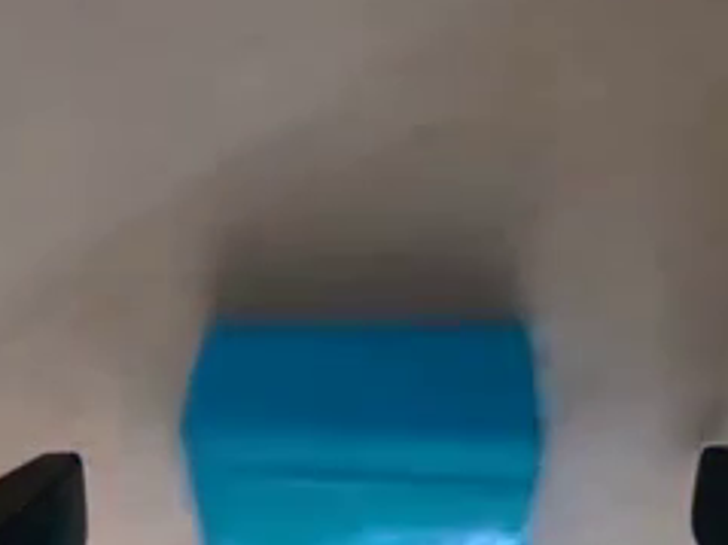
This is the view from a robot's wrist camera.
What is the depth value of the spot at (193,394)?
9.5 centimeters

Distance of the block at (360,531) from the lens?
9.3 centimeters

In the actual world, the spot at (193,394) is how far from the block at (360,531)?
2.1 centimeters

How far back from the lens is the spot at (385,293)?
10.0 centimeters

